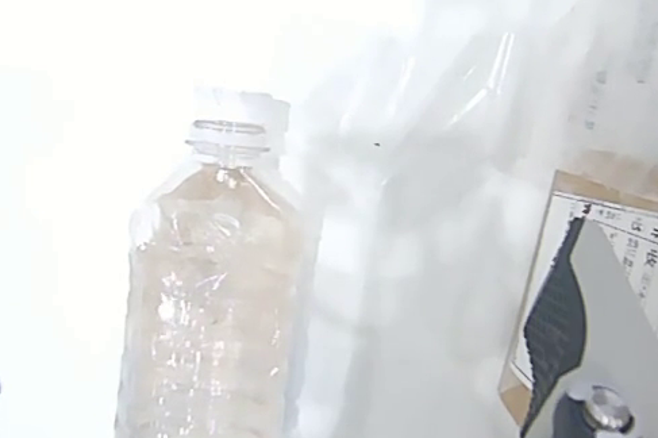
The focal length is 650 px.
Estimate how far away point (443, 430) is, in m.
0.288
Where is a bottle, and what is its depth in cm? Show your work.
Pixel: (218, 248)
Opposite edges: (126, 324), (291, 339)
Apparent span = √((291 − 126)² + (339 − 324)²) = 166 px
Actual span ≈ 6.9 cm
Depth = focal length × actual span ÷ apparent span = 650 × 6.9 ÷ 166 = 27.0 cm
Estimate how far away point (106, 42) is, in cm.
27.1
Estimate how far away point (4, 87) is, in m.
0.277
